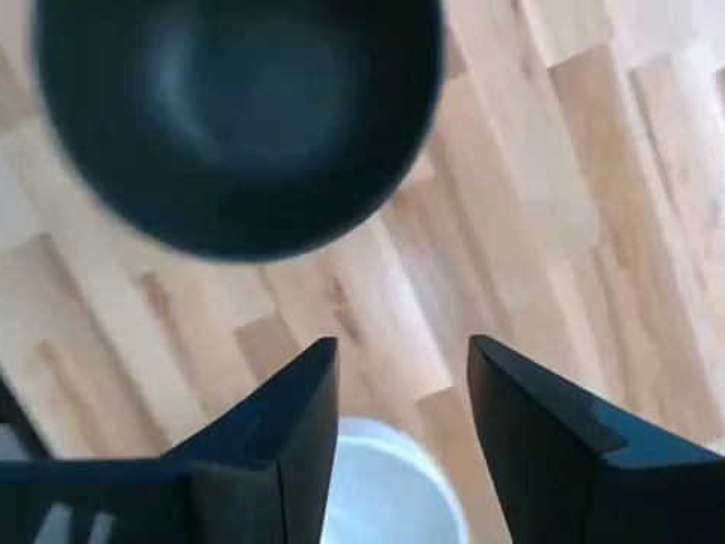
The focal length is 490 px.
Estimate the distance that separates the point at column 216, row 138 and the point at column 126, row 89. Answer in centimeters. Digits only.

5.3

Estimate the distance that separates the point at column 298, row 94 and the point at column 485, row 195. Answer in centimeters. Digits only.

13.7

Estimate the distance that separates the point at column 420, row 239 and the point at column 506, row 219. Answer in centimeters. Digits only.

5.9

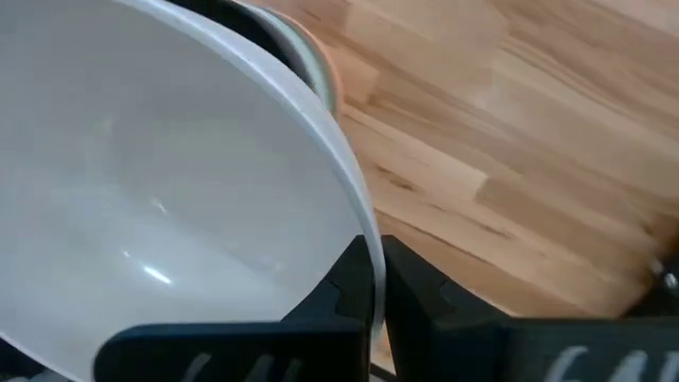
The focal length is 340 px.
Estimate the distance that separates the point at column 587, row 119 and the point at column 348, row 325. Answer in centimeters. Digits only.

36.0

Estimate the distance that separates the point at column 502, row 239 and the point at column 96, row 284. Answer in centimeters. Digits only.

36.1

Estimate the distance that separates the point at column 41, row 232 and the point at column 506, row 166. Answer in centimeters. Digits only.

35.3

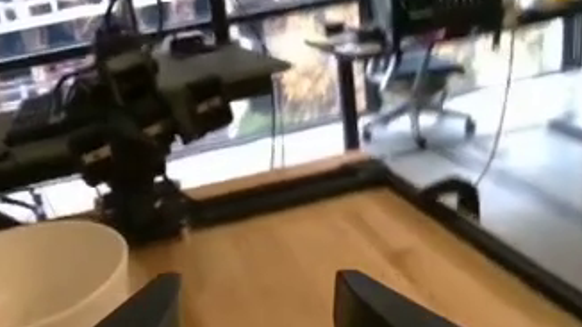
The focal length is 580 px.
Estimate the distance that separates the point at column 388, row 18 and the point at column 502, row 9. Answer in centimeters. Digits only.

47.7

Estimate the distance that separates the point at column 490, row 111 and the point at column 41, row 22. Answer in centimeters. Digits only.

293.9

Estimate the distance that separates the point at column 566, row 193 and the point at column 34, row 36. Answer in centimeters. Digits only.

303.2

